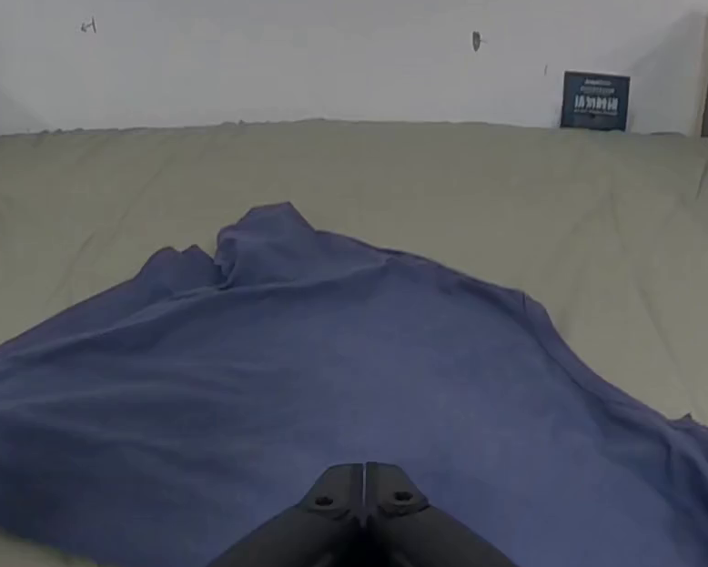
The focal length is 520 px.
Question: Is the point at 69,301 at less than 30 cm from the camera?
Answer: no

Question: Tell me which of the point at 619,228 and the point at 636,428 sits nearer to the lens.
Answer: the point at 636,428

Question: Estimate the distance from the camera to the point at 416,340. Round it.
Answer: about 42 cm

